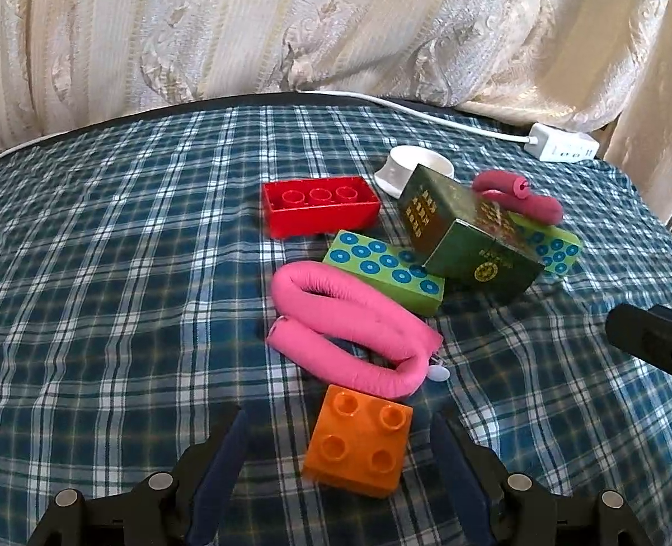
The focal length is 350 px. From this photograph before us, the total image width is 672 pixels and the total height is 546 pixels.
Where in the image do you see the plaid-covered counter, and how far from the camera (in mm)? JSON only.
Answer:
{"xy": [57, 334], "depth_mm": 135}

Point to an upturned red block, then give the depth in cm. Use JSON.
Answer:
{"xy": [320, 206], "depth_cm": 18.7}

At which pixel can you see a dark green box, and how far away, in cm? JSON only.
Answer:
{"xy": [471, 245], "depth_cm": 15.0}

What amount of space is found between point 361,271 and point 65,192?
0.265m

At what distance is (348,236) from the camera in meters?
0.182

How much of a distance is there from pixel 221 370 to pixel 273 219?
85mm

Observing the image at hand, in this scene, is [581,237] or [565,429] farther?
[581,237]

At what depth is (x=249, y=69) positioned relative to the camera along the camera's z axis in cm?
35.6

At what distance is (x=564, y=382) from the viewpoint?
147 mm

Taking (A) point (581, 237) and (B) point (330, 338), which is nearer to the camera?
(B) point (330, 338)

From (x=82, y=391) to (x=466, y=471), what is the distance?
6.09 inches

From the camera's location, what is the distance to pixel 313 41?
1.113 feet

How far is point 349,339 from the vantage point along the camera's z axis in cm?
13.9

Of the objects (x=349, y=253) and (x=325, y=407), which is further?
(x=349, y=253)

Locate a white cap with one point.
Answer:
(407,166)

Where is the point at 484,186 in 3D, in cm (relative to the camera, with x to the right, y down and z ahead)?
(10.3, -6.3, 22.1)

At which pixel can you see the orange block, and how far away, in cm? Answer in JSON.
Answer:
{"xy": [356, 441], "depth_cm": 10.1}

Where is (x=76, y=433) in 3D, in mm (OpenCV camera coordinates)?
(-111, 63, 103)

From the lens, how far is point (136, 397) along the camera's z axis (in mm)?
120

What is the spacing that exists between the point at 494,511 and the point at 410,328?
3.48 inches

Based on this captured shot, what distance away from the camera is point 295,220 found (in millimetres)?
187

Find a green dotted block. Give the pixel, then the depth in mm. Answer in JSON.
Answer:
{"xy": [387, 270], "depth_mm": 166}

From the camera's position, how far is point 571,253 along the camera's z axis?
19.7cm
